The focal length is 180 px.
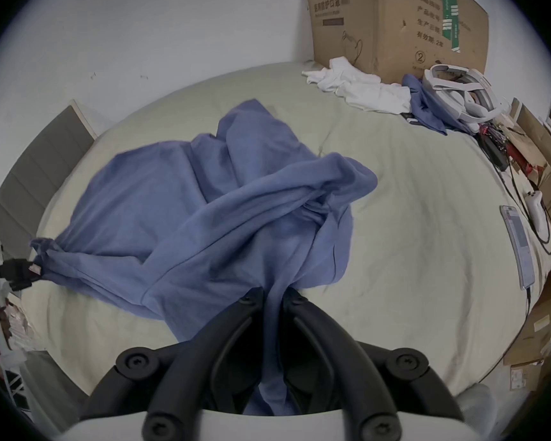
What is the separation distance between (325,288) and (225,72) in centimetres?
105.0

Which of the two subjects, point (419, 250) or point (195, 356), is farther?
point (419, 250)

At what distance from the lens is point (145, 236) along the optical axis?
199mm

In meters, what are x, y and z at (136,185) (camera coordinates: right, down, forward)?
(-0.244, -0.060, 0.255)

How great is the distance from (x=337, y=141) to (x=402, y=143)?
0.118m

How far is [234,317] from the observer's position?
0.244 feet

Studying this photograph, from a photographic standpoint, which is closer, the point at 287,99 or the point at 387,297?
the point at 387,297

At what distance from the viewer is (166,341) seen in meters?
0.132

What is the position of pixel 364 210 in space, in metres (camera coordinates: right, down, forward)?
(0.097, -0.011, 0.184)

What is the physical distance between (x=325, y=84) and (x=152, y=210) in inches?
19.17

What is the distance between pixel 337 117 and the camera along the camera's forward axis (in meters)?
0.290

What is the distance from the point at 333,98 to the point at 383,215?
1.062 ft

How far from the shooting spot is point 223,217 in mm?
154

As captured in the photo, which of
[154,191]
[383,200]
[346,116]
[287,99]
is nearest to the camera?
[383,200]

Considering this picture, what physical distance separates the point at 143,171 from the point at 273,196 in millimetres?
278

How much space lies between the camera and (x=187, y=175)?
0.229 meters

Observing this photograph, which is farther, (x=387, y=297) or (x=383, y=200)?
(x=383, y=200)

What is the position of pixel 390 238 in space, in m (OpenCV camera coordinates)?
(0.119, 0.019, 0.163)

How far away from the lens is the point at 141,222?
21.3 centimetres

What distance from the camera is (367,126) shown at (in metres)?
0.268

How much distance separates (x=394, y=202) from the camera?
0.604 ft

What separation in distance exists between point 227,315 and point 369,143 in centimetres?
28.7

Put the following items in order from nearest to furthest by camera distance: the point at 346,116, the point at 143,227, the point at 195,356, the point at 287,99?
the point at 195,356 → the point at 143,227 → the point at 346,116 → the point at 287,99
